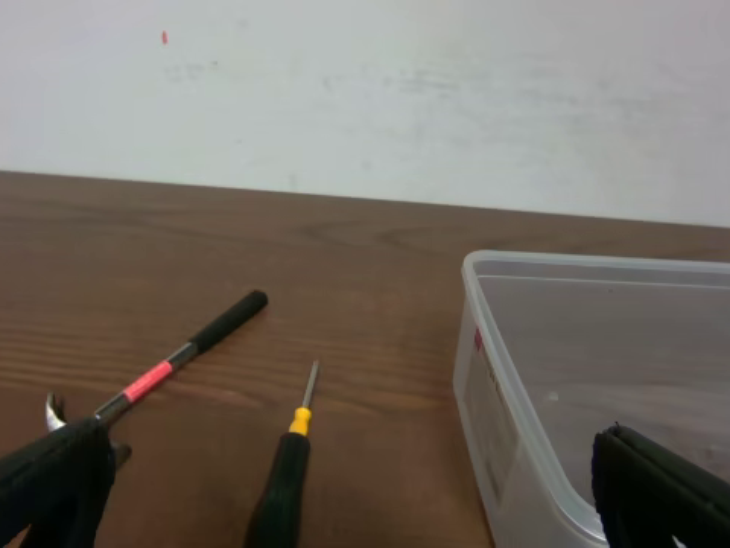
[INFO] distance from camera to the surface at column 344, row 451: 29.3 cm
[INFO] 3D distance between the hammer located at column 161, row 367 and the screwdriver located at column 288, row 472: 11.7 cm
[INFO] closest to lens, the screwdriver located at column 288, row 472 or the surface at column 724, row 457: the screwdriver located at column 288, row 472
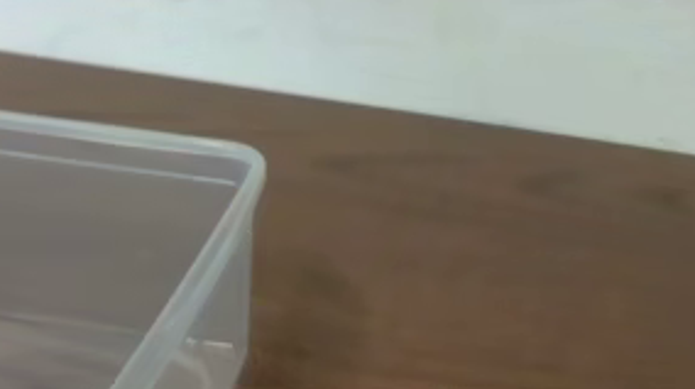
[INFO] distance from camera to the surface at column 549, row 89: 58.0 cm
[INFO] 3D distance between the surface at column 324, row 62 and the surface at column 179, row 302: 39.0 cm
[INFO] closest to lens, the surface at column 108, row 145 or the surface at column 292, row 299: the surface at column 108, row 145
